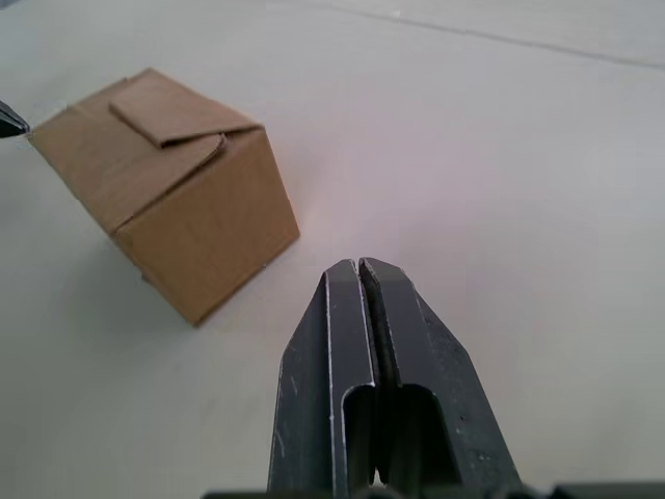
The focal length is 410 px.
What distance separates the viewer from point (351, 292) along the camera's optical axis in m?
0.074

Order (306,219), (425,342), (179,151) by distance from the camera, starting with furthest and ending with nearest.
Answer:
(306,219) → (179,151) → (425,342)

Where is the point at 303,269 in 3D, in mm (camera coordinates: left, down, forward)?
(14, 11, 197)

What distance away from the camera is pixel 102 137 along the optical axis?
181mm

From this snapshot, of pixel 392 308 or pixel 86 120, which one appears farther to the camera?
pixel 86 120

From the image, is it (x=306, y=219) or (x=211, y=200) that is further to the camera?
(x=306, y=219)

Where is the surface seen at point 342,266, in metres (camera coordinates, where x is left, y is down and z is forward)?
(-0.002, 0.004, 0.082)

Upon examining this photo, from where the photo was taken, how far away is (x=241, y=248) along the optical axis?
0.183m

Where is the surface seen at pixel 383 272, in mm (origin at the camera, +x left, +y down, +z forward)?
(-10, 5, 81)

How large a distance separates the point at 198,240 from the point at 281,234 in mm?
43

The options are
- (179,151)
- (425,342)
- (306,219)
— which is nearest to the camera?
(425,342)

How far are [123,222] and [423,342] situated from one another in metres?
0.117

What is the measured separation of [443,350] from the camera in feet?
0.213

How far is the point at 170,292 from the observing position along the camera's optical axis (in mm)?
169

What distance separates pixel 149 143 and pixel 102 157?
23 millimetres

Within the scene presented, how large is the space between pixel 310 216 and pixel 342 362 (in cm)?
15.8

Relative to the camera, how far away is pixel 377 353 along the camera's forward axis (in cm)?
6.6

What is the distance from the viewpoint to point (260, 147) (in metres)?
0.162

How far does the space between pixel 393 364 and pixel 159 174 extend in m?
0.124

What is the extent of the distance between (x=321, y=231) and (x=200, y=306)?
69 mm

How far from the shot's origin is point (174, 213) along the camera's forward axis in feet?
0.492

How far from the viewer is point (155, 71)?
0.705ft

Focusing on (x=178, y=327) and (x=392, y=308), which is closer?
(x=392, y=308)
